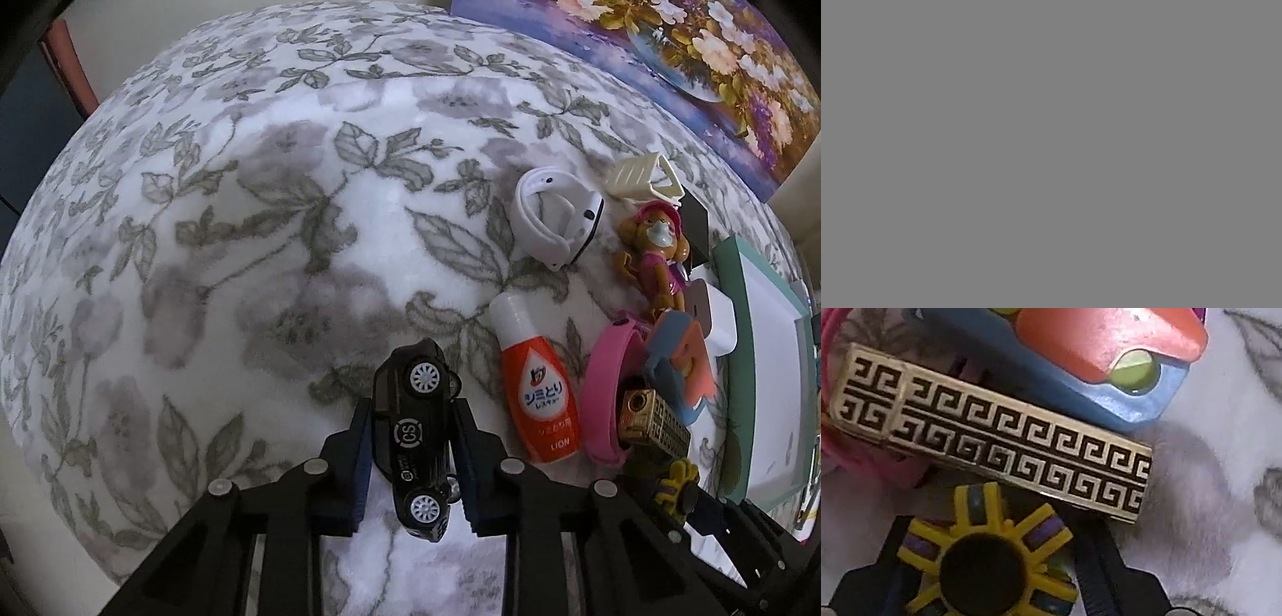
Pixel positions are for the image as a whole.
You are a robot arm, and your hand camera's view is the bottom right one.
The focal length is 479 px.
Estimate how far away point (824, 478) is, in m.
0.14
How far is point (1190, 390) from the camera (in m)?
0.13
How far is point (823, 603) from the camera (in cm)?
13.4
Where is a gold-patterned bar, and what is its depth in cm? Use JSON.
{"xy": [985, 426], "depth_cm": 10.9}
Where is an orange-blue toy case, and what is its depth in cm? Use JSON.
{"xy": [1055, 314], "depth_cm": 10.8}
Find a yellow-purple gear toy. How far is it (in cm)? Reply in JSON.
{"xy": [989, 568], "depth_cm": 9.4}
